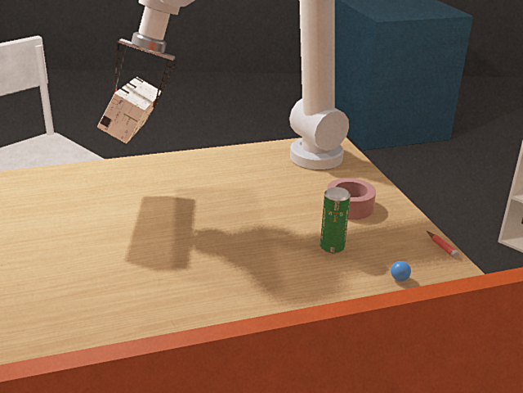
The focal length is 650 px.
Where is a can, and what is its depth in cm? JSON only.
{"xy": [334, 219], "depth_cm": 133.0}
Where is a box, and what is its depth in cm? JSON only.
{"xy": [128, 110], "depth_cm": 130.9}
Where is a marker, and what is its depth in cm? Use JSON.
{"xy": [444, 245], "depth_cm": 138.9}
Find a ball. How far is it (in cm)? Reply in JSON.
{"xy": [400, 271], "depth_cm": 127.2}
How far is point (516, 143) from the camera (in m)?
3.769
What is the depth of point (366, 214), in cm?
149.9
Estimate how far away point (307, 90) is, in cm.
163.2
